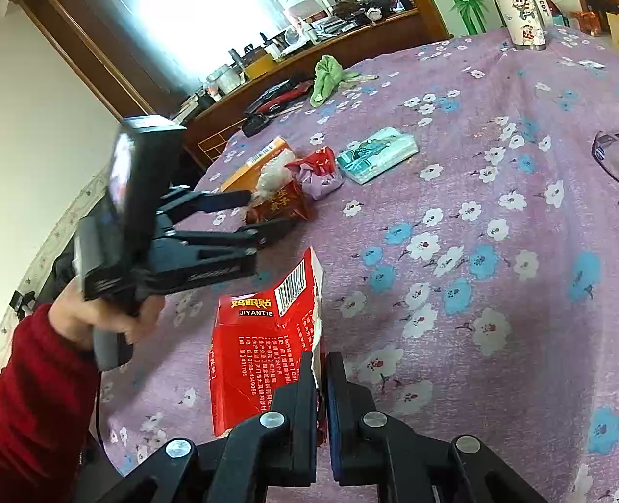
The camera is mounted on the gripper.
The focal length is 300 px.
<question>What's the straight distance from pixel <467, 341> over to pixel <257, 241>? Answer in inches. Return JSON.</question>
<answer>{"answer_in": 6.4}</answer>
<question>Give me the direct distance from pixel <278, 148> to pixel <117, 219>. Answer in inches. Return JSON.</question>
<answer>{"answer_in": 9.8}</answer>
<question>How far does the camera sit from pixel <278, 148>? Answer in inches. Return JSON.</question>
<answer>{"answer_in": 14.5}</answer>
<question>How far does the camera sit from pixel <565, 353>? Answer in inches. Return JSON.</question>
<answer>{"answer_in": 4.0}</answer>
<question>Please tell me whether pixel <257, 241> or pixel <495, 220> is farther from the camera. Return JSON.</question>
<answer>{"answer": "pixel <257, 241>"}</answer>
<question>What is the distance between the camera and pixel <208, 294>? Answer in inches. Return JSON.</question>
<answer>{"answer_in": 12.3}</answer>
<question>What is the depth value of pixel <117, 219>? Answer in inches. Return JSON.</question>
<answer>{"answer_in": 6.2}</answer>
